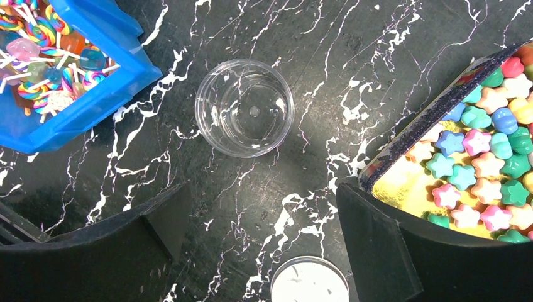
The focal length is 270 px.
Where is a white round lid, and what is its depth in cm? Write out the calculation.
Pixel: (308, 280)
Endpoints: (273, 279), (345, 279)
Apparent span = 345 - 273 = 72 px
Physical span ≈ 7.6 cm
Distance from the camera = focal length * physical span / apparent span = 270 * 7.6 / 72 = 28.5 cm
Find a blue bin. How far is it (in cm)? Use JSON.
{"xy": [112, 29], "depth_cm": 23.1}
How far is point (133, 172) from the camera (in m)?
0.313
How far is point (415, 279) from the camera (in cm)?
7.2
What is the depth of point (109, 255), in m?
0.072
